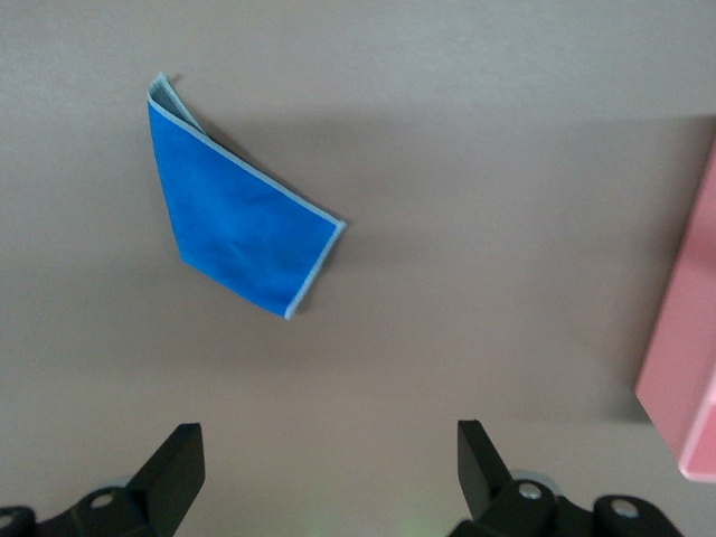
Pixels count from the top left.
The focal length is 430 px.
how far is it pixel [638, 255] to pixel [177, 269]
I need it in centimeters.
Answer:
47.3 cm
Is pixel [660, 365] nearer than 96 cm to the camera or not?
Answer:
yes
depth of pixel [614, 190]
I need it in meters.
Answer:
0.399 m
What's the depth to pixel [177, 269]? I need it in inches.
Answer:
18.4 in
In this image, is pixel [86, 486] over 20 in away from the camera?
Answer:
yes
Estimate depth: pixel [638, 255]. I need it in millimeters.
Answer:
421 mm
